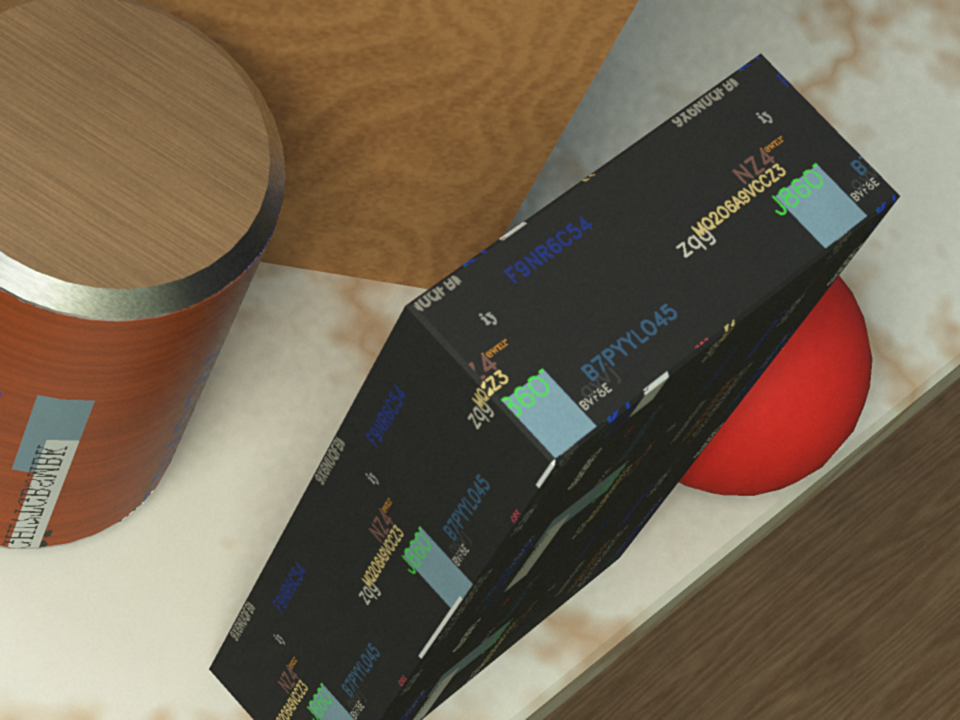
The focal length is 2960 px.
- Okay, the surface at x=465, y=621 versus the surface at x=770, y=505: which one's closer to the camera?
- The surface at x=465, y=621
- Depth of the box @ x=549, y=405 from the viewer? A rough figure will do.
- 50 centimeters
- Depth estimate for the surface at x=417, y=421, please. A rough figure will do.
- 52 centimeters
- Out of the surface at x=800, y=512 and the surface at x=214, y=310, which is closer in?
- The surface at x=214, y=310
